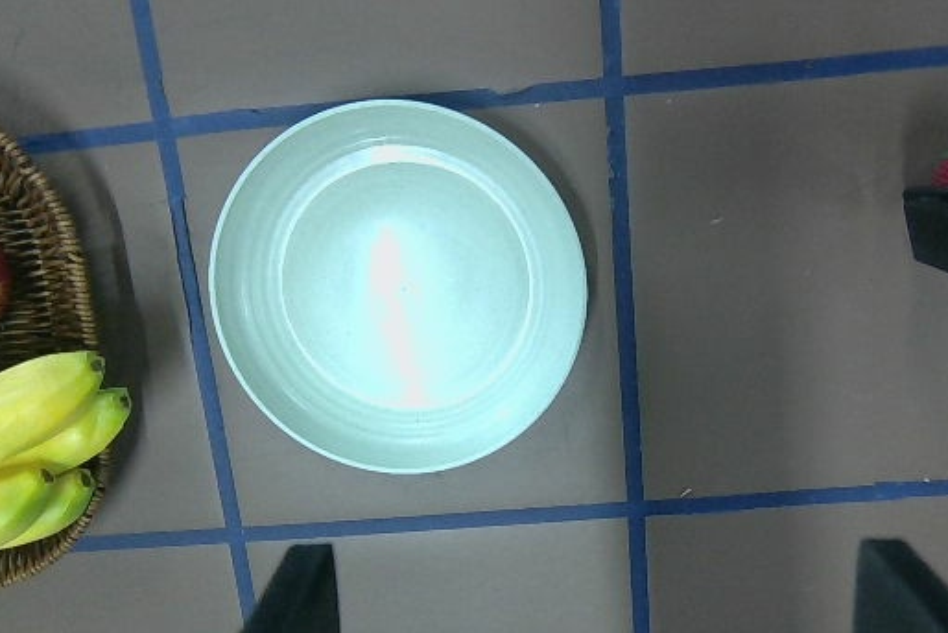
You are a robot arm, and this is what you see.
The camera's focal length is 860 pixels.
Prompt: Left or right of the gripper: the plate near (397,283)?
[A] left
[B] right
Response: A

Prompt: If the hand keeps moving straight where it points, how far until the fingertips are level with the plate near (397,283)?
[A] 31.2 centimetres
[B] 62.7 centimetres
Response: A

